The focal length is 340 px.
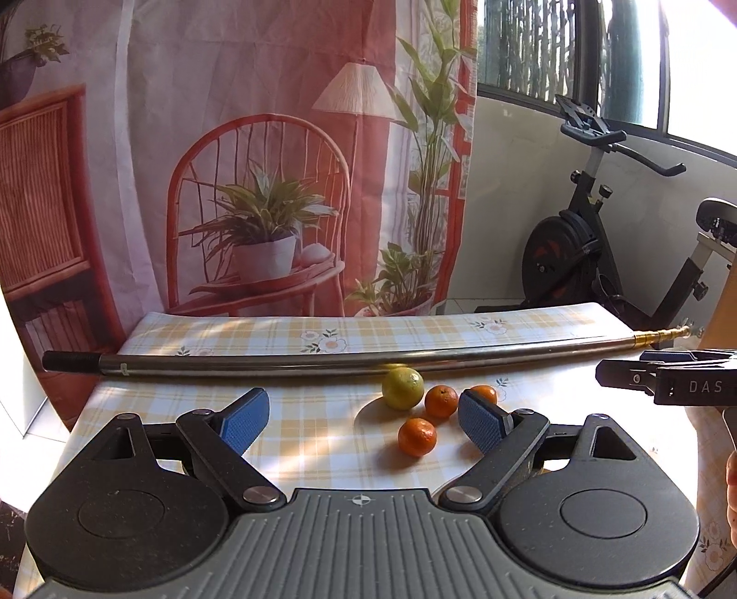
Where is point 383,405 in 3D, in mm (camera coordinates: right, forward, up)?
(24, 381, -106)

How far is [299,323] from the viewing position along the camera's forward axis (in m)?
0.532

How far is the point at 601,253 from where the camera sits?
101.9 centimetres

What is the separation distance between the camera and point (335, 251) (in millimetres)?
803

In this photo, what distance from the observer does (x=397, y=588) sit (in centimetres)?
3.7

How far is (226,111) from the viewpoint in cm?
48.6

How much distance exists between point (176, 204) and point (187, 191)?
0.030m

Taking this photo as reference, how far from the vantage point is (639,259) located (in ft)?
3.348

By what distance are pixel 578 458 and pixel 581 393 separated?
0.424 metres

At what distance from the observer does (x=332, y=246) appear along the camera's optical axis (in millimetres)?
791

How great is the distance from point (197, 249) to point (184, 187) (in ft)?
0.392

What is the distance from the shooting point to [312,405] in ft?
1.230

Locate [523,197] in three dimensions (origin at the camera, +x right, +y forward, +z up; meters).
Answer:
(0.758, 1.433, 0.535)

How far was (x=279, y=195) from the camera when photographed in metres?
0.636

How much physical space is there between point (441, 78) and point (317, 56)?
0.413 metres

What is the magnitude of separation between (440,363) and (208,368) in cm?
28.7

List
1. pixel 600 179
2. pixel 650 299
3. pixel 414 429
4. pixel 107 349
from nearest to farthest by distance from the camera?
1. pixel 414 429
2. pixel 107 349
3. pixel 650 299
4. pixel 600 179

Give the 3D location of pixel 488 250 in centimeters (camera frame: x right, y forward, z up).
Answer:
(59.1, 152.8, 28.8)

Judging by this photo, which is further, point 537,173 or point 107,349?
point 537,173

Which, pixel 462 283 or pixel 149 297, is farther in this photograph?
pixel 462 283

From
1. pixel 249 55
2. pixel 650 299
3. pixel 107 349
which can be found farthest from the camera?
pixel 650 299

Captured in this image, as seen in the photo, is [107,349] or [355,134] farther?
[355,134]

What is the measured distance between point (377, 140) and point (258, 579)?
2.707 feet
